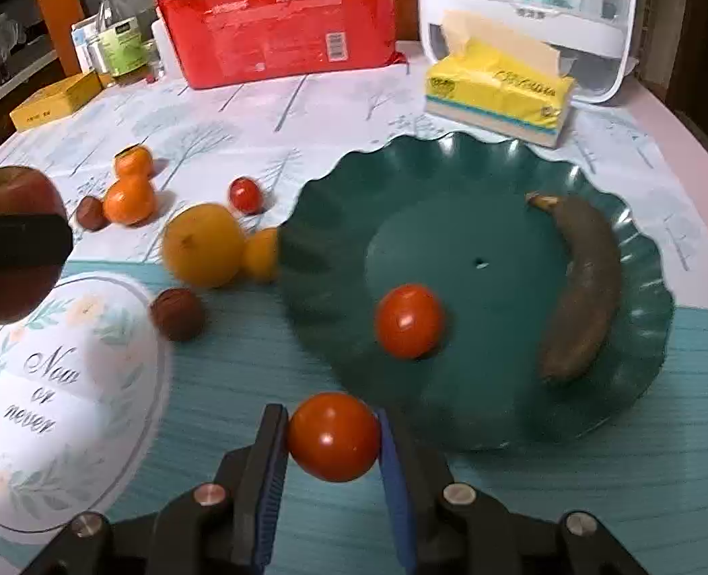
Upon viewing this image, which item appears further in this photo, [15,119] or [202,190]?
[15,119]

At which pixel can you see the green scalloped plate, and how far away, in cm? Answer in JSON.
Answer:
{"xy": [466, 169], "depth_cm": 29.6}

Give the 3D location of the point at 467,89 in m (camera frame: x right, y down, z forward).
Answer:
(0.107, -0.185, 0.341)

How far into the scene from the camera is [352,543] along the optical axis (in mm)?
152

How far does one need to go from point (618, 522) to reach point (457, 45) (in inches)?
15.84

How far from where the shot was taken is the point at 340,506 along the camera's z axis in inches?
6.44

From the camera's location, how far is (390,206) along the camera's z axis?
0.281 m

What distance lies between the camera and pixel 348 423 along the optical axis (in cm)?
10.6

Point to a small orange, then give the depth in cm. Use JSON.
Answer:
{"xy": [262, 253], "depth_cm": 23.3}

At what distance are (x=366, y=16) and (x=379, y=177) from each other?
28.0cm

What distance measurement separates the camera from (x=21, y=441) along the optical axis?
18.2 cm

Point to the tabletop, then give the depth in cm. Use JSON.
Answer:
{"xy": [634, 485], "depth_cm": 15.1}

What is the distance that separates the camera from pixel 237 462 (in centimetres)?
9.0

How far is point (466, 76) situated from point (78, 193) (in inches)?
15.98

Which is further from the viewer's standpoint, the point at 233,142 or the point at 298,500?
the point at 233,142

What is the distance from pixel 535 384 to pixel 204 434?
0.551 feet

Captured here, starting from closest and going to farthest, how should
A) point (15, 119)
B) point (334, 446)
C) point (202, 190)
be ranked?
point (334, 446), point (202, 190), point (15, 119)

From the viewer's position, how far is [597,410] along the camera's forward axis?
15.7 cm

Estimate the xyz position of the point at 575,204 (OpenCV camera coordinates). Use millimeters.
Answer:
(147, -57, 242)

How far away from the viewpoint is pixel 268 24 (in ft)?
1.364
